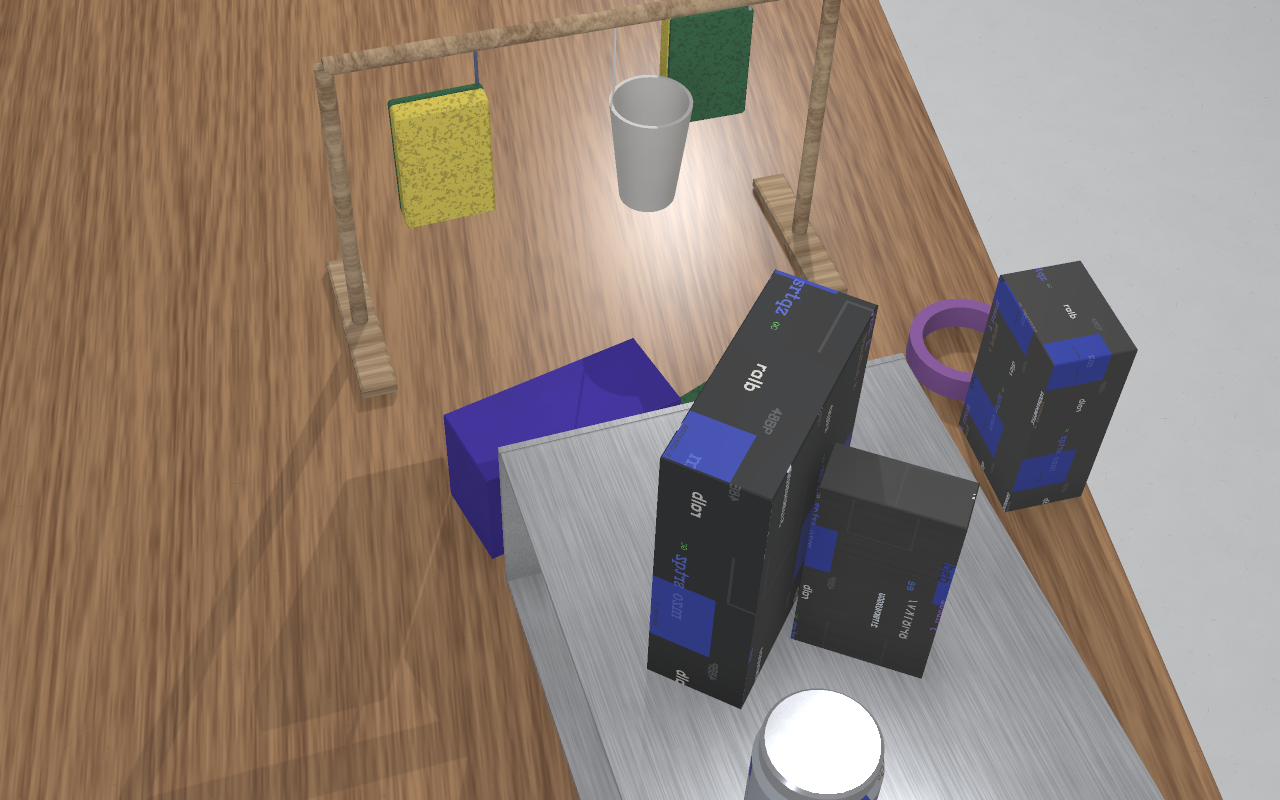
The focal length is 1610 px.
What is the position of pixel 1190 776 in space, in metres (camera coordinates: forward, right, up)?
(1.126, 0.386, -0.264)

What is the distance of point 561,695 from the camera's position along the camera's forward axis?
114.8 centimetres

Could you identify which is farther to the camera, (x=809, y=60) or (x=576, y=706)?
(x=809, y=60)

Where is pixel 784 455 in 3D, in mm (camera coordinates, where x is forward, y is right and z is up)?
(833, 75, -29)

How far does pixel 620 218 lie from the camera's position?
4.869ft

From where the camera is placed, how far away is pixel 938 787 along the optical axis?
0.94 metres

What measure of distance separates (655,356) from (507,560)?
10.40 inches

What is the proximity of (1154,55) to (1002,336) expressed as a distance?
2028 mm

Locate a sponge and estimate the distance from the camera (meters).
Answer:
(443, 154), 1.237 meters

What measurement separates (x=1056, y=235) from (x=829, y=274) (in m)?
1.38

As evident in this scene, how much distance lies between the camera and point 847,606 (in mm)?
959

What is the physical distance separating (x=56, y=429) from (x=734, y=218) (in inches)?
24.44

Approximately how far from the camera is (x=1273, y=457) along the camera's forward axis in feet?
7.84

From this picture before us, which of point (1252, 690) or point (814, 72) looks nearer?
point (814, 72)

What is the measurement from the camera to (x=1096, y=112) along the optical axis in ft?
9.54

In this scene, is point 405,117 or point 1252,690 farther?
point 1252,690

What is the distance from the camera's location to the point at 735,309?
55.58 inches

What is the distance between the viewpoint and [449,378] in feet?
4.42
